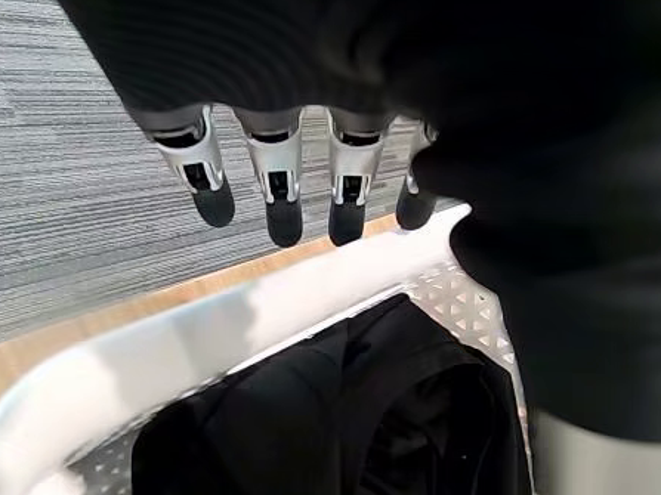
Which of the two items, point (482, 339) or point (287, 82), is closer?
point (287, 82)

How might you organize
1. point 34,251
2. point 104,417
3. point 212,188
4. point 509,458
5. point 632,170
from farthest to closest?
1. point 34,251
2. point 509,458
3. point 212,188
4. point 104,417
5. point 632,170

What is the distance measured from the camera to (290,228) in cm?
17.4

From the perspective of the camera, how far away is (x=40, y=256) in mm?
594

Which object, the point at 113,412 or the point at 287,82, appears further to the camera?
the point at 113,412

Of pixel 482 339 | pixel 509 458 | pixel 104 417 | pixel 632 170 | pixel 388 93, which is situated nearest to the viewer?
pixel 632 170

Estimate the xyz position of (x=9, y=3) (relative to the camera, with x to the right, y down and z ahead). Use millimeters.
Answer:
(-466, -352, 704)

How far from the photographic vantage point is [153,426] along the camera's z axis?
15.3cm

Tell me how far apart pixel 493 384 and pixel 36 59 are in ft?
2.50

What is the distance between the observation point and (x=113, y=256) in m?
0.65

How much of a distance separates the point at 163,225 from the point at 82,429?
2.044ft

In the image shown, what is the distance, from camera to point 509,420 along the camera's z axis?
9.59 inches

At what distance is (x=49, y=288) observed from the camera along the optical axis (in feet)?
1.92

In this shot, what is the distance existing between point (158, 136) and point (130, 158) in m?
0.66

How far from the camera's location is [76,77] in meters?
0.72

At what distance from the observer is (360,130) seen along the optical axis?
0.12 meters

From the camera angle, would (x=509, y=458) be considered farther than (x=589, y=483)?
Yes

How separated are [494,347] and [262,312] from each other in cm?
17.7

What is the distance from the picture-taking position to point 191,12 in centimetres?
6.6

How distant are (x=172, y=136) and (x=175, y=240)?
620 mm

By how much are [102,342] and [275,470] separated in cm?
7.1

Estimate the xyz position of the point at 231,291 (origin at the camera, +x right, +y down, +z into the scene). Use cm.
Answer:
(-3.3, 1.5, 15.0)

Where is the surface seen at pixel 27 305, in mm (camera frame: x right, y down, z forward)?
(-376, 72, 562)
